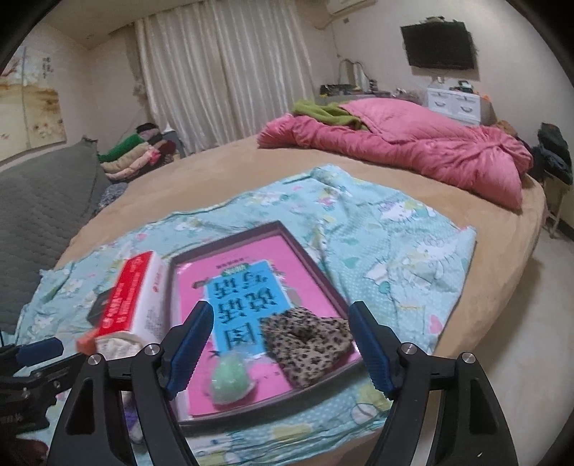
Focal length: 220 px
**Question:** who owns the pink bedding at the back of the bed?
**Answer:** can't tell from the photo

**Question:** If I'm looking through this camera, how far away is the shallow tray near (x=312, y=265), in centimeters? A rough figure will do.
**Answer:** 32

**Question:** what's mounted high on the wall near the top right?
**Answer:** it's a dark flat screen, like a tv or monitor.

**Question:** Is the spotted scrunchie near (x=308, y=344) in excess of 9cm from the lens? True or false?
**Answer:** true

**Question:** Between the point near (x=233, y=283) and the quilt near (x=405, y=143), which is further from where the shot was taken?
**Answer:** quilt

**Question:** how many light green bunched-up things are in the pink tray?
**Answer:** just one

